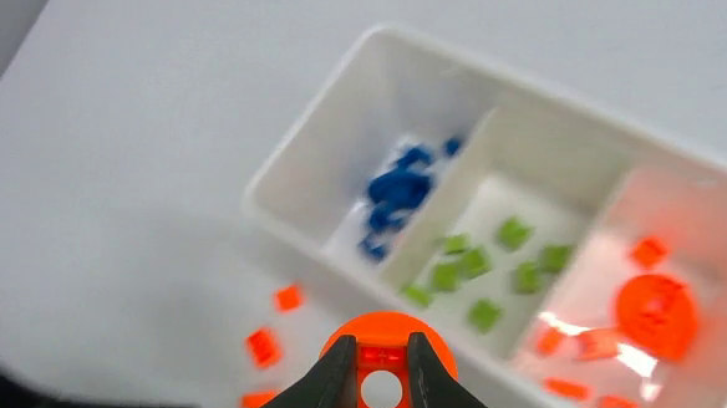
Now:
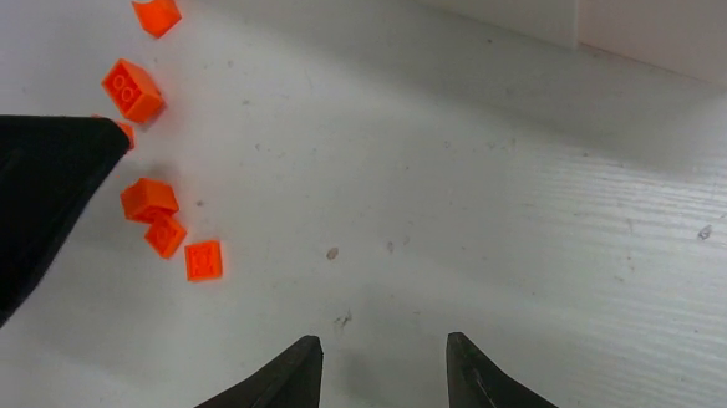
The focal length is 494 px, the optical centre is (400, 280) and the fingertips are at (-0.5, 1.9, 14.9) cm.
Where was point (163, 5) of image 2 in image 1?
[293, 296]
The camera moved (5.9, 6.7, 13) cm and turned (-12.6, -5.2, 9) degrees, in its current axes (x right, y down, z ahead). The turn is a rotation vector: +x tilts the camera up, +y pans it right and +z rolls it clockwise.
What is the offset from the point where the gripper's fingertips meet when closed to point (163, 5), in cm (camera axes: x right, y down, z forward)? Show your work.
In image 1: (293, 296)
Lens distortion: small
With the camera's turn undone = (293, 296) rotated by (12.6, 5.2, -9) degrees = (333, 200)
Disparity in y = 200 − 5 = 195 px
Pixels from centre = 200 − 280 = -80 px
Depth = (focal length × move down − pixels from centre × move ahead) ÷ disparity = (494 × 6.7 − (-80) × 13) ÷ 195 = (3309.8 − (-1040)) ÷ 195 = 4349.8 ÷ 195 = 22.3 cm
Right of the camera ≈ -10.9 cm
Down from the camera ≈ -12.6 cm
From the fingertips = (right, down, depth) − fingertips = (-10.9, -12.6, 22.3) − (-0.5, 1.9, 14.9) = (-10.4, -14.5, 7.4) cm
Would the fingertips close on that exact spot? no
